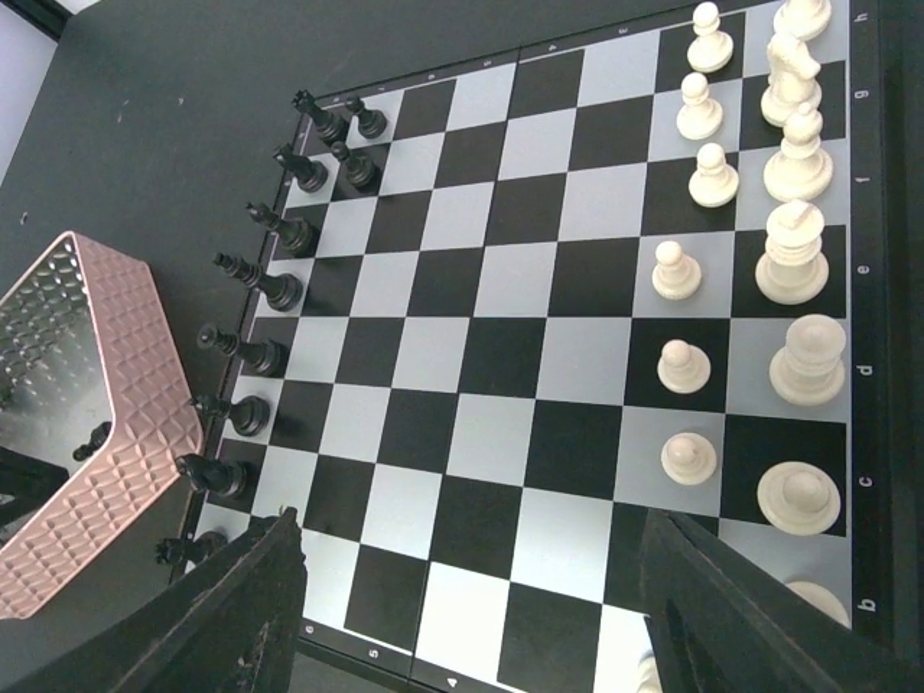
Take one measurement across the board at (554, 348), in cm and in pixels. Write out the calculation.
Real size ≈ 22.9 cm
Edges: (290, 354), (882, 342)
Apparent size = √((882 − 290)² + (354 − 342)²) = 592 px
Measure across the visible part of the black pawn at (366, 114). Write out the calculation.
Real size ≈ 2.2 cm
Edges: (357, 95), (378, 136)
Apparent size = √((378 − 357)² + (136 − 95)²) = 46 px
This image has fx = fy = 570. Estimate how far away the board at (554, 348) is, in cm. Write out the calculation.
Distance from the camera = focal length × real size / apparent size = 570 × 22.9 / 592 = 22.0 cm
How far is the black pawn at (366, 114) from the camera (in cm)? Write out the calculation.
Distance from the camera = focal length × real size / apparent size = 570 × 2.2 / 46 = 27.3 cm
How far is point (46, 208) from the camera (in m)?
0.496
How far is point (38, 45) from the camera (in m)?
0.663
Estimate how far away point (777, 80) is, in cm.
18.3
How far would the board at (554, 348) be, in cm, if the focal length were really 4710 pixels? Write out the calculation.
Distance from the camera = focal length × real size / apparent size = 4710 × 22.9 / 592 = 182.2 cm
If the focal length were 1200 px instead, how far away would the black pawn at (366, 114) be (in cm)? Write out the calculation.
Distance from the camera = focal length × real size / apparent size = 1200 × 2.2 / 46 = 57.4 cm
